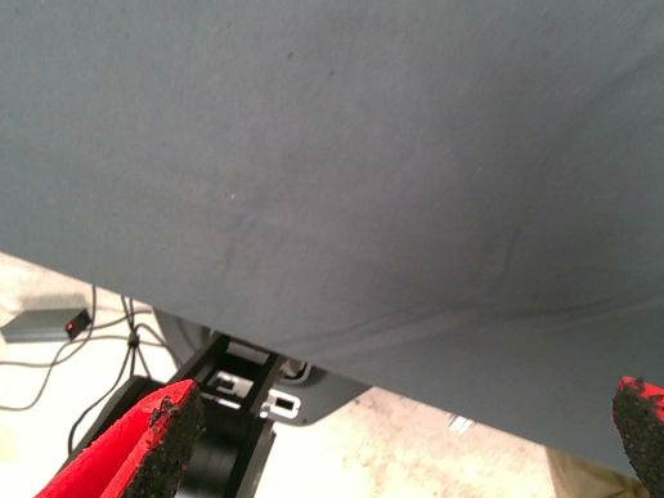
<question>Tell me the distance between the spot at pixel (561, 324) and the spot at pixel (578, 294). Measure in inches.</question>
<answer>0.7 inches</answer>
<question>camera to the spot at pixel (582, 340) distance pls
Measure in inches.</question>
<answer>9.1 inches</answer>
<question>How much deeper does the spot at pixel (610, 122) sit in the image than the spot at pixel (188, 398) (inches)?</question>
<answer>3.7 inches</answer>
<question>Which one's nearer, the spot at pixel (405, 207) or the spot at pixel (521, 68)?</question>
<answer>the spot at pixel (521, 68)</answer>
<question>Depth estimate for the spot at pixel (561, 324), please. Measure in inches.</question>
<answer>9.0 inches</answer>
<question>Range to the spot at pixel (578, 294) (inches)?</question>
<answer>8.7 inches</answer>
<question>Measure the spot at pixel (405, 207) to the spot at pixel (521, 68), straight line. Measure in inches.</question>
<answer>2.8 inches</answer>
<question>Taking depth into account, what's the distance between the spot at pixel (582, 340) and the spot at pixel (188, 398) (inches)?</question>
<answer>8.0 inches</answer>
